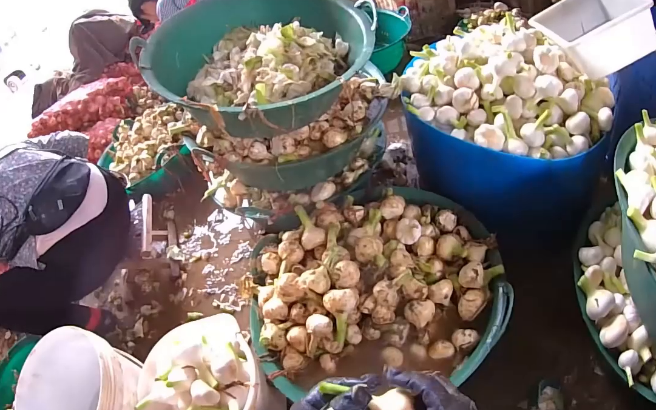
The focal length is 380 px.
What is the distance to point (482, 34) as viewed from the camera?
0.894m

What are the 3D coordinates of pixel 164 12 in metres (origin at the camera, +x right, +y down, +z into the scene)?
(-0.730, -0.934, 1.469)

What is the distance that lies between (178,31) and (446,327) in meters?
0.970

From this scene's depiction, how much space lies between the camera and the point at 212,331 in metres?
0.704

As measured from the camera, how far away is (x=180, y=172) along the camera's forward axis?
1.394 m

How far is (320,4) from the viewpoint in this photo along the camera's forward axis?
0.930 meters

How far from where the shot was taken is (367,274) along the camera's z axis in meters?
0.753

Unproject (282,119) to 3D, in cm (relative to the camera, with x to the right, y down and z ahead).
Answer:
(-8.7, -17.1, 73.1)

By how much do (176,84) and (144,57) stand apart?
0.174 metres

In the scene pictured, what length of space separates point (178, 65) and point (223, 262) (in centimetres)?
62.7

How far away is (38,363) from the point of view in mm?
584

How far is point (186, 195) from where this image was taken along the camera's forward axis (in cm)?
141.8

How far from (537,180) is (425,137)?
0.954ft

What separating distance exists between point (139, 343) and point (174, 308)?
163 mm

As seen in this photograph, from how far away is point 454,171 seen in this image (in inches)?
31.76

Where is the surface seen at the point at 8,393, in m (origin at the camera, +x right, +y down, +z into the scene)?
(-1.058, 0.613, 0.781)

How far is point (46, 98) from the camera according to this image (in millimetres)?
2046

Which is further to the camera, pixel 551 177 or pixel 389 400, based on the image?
pixel 551 177

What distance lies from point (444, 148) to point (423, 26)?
1.413 metres
